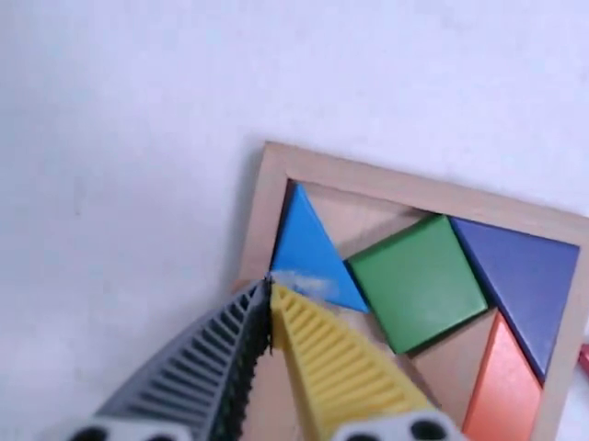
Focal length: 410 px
depth reading for the light blue triangle near x=308, y=251 = 132 mm
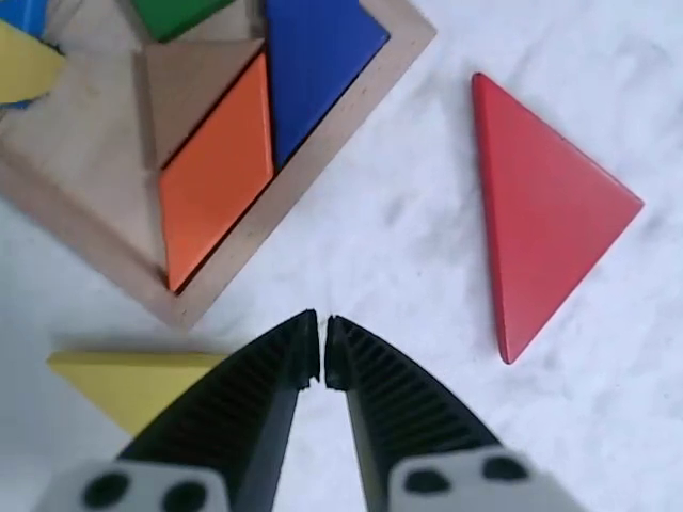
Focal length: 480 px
depth reading for the red triangle near x=544, y=208 = 157 mm
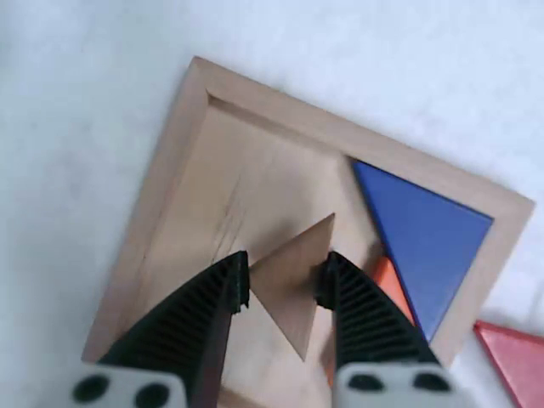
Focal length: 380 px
depth reading for the blue triangle near x=420, y=242 = 129 mm
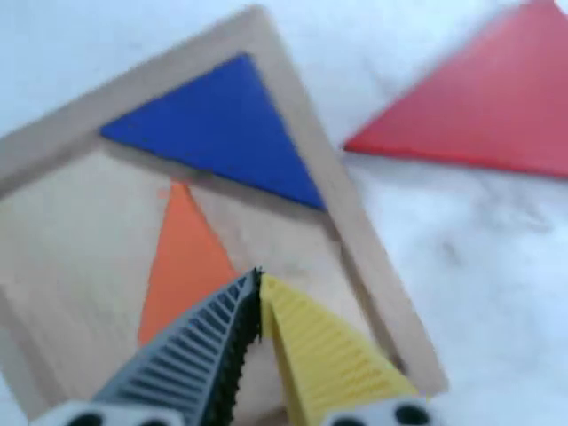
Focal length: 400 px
depth reading for the tray near x=356, y=223 = 114 mm
